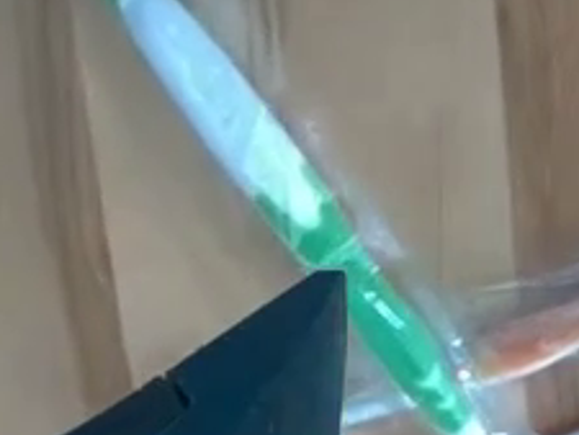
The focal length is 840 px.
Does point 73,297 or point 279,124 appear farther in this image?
point 73,297

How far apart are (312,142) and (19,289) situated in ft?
0.242

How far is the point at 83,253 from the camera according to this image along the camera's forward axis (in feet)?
0.627

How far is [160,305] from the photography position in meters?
0.189

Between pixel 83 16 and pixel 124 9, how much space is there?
1.2cm

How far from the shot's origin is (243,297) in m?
0.184

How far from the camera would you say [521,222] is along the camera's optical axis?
16.5 centimetres

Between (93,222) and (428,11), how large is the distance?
0.277 ft

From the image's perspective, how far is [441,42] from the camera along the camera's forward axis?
16.1 cm

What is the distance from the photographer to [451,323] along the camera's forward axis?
0.173m

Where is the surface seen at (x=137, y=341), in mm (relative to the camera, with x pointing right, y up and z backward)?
(-32, -26, -192)

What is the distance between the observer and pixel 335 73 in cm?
16.8

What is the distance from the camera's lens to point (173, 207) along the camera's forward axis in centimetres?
18.3

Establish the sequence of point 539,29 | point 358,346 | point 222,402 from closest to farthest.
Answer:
point 222,402
point 539,29
point 358,346

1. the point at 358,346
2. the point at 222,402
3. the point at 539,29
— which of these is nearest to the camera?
the point at 222,402

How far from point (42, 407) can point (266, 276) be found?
0.061 m

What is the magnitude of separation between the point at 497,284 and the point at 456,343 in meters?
0.015

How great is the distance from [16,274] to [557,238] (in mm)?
117

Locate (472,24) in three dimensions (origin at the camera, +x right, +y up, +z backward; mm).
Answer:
(36, 38, -159)

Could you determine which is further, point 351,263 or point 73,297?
point 73,297

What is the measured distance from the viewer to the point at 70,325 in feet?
0.641

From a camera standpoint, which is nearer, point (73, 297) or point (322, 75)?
point (322, 75)

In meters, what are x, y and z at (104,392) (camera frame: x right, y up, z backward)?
(-0.039, -0.038, -0.197)
